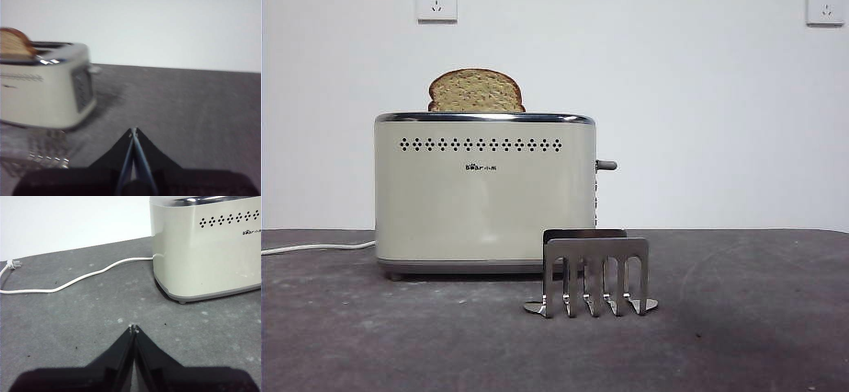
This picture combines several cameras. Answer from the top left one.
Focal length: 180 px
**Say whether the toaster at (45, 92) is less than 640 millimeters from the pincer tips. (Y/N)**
Y

